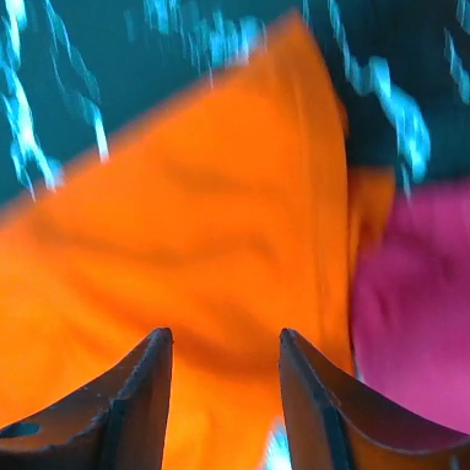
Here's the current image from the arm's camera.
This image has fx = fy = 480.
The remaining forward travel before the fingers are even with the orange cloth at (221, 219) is 8 cm.
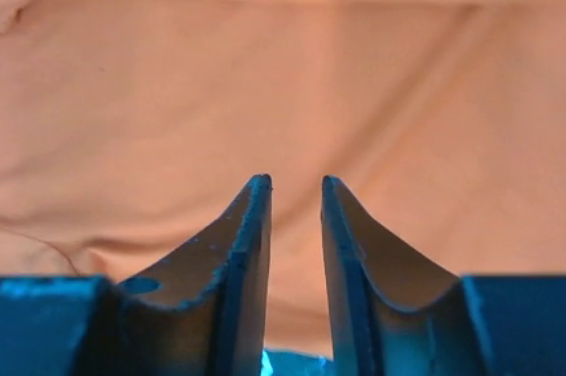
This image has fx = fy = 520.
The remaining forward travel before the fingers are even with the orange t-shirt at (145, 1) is 17 cm.
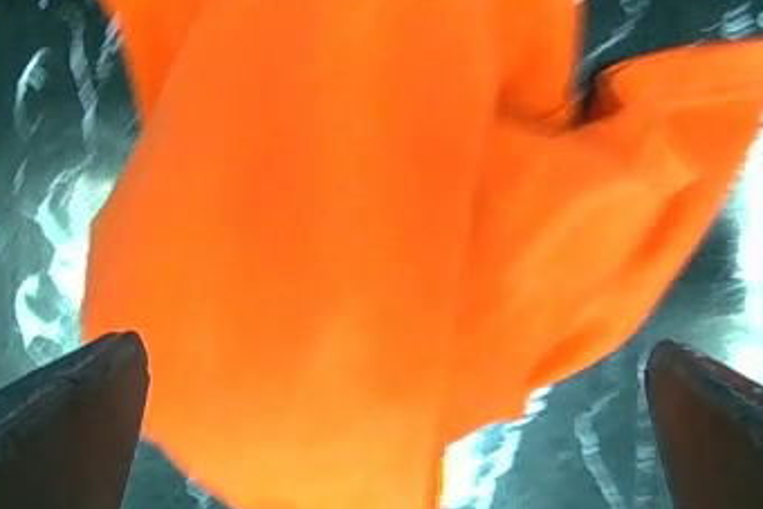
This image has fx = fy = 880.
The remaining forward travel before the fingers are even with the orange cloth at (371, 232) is 6 cm.
